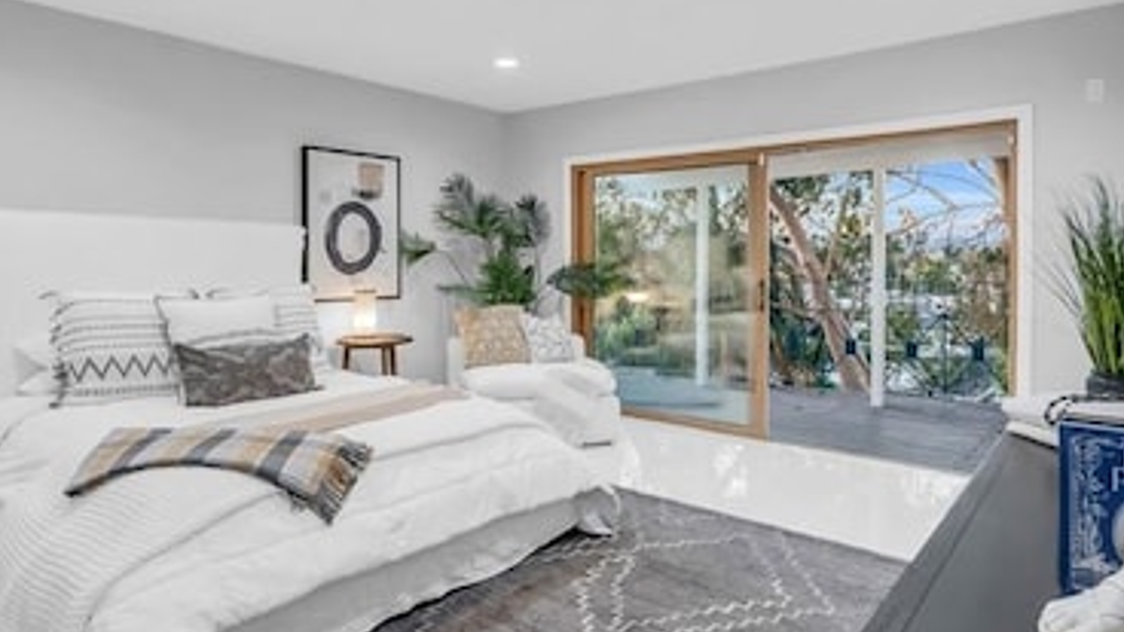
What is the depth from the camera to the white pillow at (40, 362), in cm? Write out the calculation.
Edge pixels: (44, 330), (52, 401)
Actual span across the view ≈ 30.9 cm
Span in pixels = √((52 − 44)² + (401 − 330)²) = 71 px
Focal length ≈ 770 px
Distance = focal length × actual span / span in pixels = 770 × 30.9 / 71 = 335.1 cm
